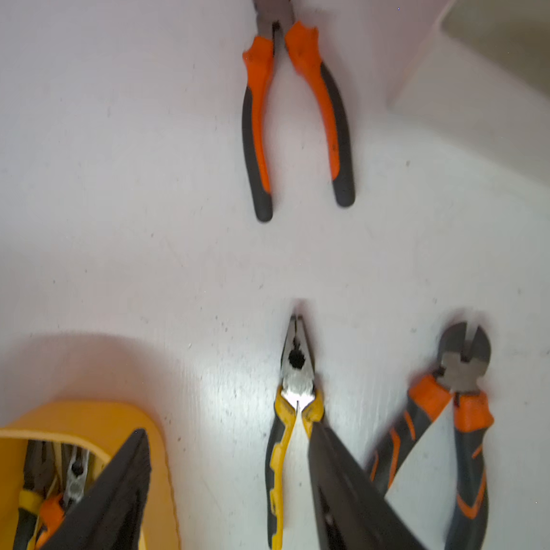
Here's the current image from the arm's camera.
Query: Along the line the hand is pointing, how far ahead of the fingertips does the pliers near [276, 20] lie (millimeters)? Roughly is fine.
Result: Around 178 mm forward.
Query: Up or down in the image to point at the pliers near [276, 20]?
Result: Needs to go up.
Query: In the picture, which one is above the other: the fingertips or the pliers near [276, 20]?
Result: In the picture, the pliers near [276, 20] is above the fingertips.
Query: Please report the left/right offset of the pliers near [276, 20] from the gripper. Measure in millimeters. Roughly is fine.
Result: It comes to 22 mm to the right.
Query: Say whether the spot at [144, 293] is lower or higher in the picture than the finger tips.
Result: In the picture, the spot at [144, 293] appears higher than the finger tips.
